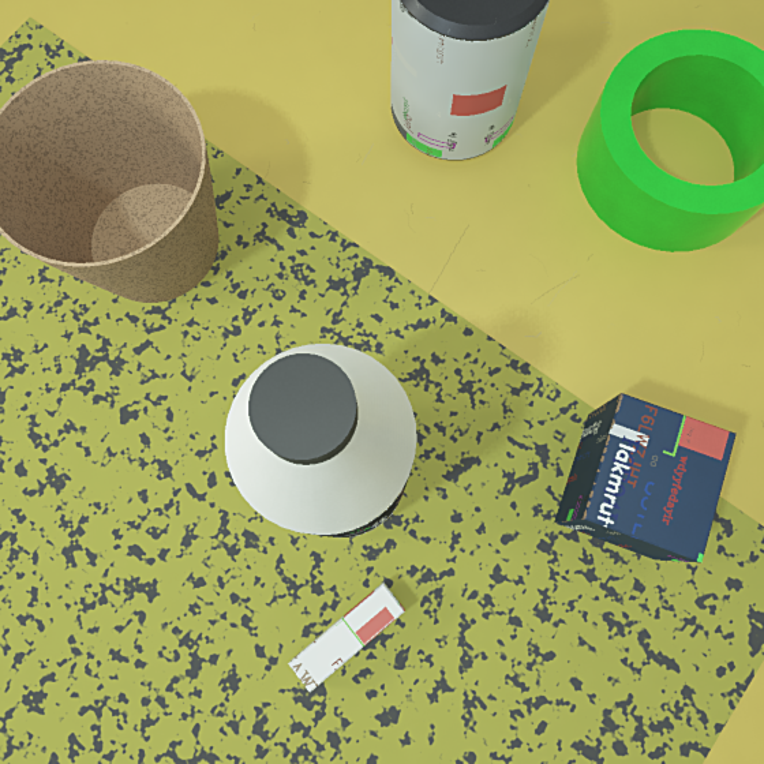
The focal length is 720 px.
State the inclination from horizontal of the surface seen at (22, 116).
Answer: Roughly 83°.
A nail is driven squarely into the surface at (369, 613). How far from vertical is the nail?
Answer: Roughly 0°.
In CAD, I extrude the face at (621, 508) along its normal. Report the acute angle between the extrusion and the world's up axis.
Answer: Roughly 0°.
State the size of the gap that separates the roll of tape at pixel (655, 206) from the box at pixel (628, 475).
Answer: Roughly 10.4 centimeters.
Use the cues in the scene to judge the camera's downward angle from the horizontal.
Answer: Roughly 77°.
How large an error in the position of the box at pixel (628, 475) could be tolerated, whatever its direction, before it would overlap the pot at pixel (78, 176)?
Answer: Roughly 21.2 centimeters.
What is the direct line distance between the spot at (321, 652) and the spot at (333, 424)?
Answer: Roughly 18.9 centimeters.
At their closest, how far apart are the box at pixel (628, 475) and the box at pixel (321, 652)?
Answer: Roughly 8.9 centimeters.
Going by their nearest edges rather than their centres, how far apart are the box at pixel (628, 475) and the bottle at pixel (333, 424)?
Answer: Roughly 7.9 centimeters.
